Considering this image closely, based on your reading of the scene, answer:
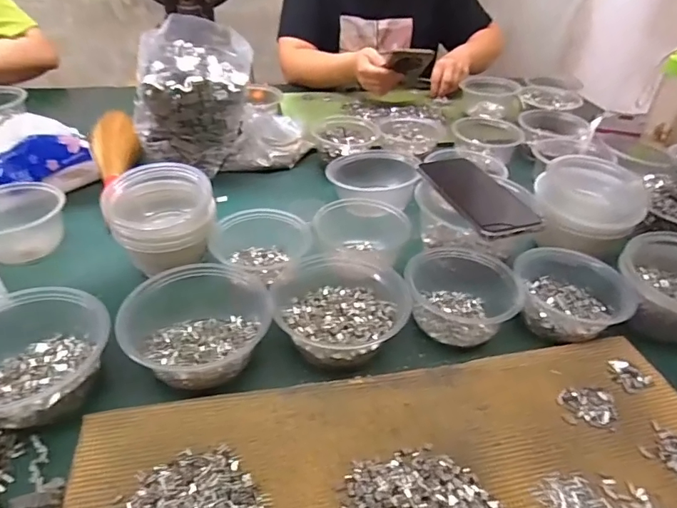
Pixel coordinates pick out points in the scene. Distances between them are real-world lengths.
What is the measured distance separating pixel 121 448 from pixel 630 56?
1244mm

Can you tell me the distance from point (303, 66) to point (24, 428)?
883 millimetres

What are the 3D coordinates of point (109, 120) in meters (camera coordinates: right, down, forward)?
(-0.389, -0.227, 0.771)

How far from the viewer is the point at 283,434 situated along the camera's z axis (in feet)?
1.28

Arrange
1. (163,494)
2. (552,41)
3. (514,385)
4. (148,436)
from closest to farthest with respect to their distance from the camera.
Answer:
(163,494)
(148,436)
(514,385)
(552,41)

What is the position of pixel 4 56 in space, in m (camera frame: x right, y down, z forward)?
(-0.664, -0.393, 0.892)

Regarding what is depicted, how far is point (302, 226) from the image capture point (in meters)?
0.54

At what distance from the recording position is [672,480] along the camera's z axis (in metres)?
0.38

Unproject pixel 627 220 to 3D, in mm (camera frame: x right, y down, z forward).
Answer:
(338, -40, 564)

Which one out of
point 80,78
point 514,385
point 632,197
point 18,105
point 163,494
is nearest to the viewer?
point 163,494

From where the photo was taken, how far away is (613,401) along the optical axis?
43.0cm

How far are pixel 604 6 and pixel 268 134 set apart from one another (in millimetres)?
895

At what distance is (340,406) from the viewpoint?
0.41 meters

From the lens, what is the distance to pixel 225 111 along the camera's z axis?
2.265 ft

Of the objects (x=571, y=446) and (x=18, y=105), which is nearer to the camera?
(x=571, y=446)

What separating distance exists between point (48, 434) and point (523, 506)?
1.243 ft

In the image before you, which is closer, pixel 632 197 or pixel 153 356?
pixel 153 356

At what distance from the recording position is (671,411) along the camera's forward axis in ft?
1.41

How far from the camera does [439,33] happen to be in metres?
1.18

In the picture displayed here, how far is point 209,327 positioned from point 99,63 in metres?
1.69

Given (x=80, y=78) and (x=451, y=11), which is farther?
(x=80, y=78)

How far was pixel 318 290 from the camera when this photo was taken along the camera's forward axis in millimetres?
509

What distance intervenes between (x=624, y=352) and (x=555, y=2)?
1.15 m
